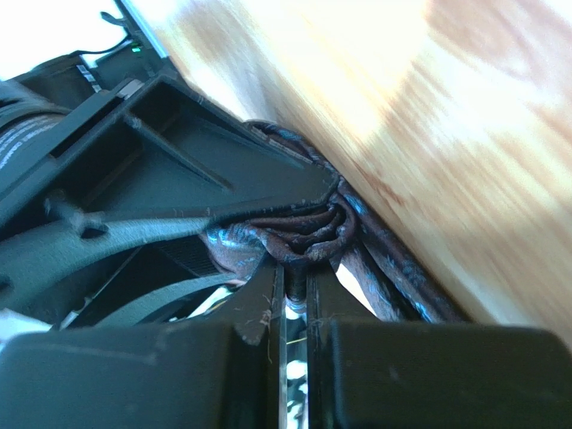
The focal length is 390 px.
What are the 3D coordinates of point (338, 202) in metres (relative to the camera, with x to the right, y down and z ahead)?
(0.018, -0.004, 0.132)

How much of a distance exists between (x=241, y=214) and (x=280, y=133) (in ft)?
0.14

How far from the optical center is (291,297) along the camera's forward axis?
0.12 metres

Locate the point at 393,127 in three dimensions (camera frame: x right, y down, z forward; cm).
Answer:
(2.4, -1.9, 8.4)

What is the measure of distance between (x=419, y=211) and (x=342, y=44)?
0.145 feet

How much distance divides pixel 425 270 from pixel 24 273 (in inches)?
5.00

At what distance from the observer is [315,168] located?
13.6 centimetres

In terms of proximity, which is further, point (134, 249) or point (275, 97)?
point (134, 249)

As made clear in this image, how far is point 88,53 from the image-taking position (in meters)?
0.45

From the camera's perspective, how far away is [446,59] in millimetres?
59

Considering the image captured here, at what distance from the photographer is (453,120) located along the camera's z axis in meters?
0.07

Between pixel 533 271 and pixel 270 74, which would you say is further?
pixel 270 74

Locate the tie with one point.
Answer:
(301, 235)

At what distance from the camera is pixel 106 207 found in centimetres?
13.5

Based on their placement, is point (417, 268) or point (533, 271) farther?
point (417, 268)

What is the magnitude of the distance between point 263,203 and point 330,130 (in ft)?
0.11

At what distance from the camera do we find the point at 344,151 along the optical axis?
119mm

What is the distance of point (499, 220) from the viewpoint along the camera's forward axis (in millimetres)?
69
